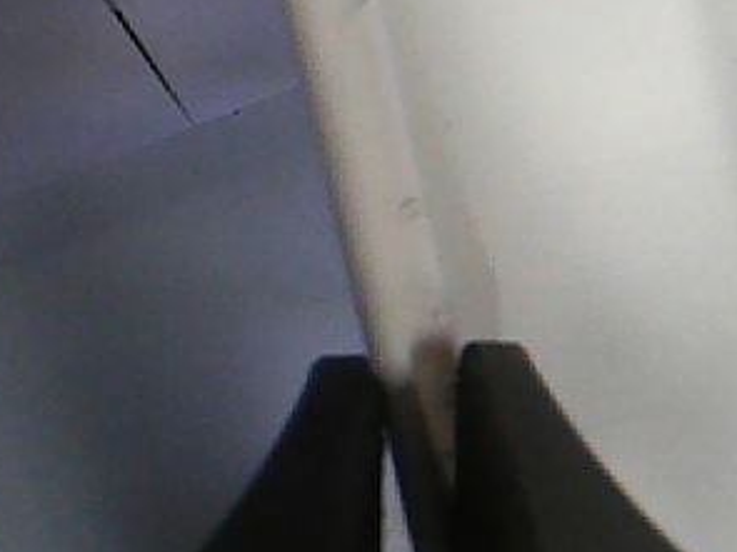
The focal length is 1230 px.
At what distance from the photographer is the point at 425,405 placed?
11.9 cm

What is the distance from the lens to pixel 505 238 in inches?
5.12

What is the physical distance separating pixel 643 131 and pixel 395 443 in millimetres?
43

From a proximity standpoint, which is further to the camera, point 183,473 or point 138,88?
point 183,473

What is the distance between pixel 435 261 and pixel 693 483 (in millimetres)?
39

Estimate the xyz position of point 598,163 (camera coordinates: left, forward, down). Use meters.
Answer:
(-0.024, 0.130, -0.012)

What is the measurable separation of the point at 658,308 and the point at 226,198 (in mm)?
930

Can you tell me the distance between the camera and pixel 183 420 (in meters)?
1.04

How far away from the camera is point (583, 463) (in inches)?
3.77

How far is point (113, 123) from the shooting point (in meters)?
0.88

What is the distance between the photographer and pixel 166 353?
103.9 cm

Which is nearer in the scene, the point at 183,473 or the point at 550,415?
the point at 550,415

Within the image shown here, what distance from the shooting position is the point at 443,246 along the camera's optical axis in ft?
0.42

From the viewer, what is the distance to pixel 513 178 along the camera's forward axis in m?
0.13

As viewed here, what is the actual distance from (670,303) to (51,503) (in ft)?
3.15

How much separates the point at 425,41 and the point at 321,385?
0.04m

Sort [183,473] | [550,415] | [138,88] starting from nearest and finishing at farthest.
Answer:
[550,415]
[138,88]
[183,473]

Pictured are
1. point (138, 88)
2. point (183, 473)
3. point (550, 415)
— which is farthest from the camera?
point (183, 473)

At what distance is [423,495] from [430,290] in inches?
0.76

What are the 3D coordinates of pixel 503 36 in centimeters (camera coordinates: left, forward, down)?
(-1.4, 12.6, -2.5)

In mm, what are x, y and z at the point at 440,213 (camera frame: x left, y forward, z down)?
(-8, 129, -6)

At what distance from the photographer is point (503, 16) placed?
12.6 centimetres
